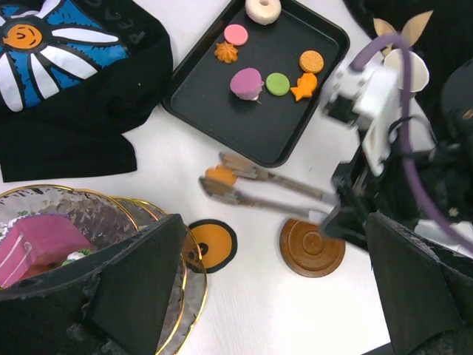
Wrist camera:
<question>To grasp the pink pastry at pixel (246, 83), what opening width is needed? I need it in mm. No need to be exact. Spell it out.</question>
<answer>fifty-one millimetres</answer>
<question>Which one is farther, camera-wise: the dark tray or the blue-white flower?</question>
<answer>the dark tray</answer>
